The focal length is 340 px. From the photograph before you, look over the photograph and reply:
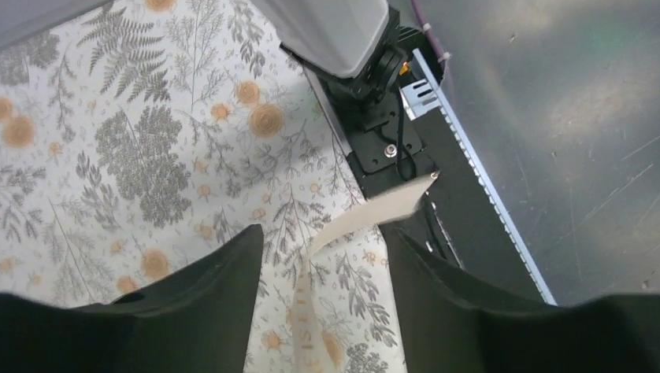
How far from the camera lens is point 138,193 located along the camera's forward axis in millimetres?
377

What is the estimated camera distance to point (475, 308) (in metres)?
0.063

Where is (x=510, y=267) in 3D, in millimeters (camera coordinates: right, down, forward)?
(187, 84, 346)

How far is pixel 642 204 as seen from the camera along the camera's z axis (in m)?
0.351

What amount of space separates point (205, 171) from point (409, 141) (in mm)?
227

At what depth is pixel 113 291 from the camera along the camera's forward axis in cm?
36.1

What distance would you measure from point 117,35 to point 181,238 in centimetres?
26.1

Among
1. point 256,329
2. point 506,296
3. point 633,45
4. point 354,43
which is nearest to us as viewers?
point 506,296

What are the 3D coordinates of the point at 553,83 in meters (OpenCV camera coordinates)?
(0.250, -0.115, 0.375)

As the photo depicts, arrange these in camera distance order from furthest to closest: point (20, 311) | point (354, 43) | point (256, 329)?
point (256, 329) → point (354, 43) → point (20, 311)

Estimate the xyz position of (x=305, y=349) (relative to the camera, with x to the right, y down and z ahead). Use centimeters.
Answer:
(-2.5, 16.8, 34.4)

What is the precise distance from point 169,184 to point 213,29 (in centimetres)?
19.2

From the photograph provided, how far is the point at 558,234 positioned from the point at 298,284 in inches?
10.94

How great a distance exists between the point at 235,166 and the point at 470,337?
345 millimetres

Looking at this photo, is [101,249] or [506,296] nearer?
[506,296]

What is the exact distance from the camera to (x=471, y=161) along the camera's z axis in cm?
36.6

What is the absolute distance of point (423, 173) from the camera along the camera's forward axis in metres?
0.364

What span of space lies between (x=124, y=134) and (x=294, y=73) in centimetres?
20.8

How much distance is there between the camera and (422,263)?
0.100 metres

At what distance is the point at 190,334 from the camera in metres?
0.069

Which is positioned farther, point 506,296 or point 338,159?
point 338,159

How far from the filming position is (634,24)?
0.382 m

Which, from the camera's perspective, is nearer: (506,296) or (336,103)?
(506,296)
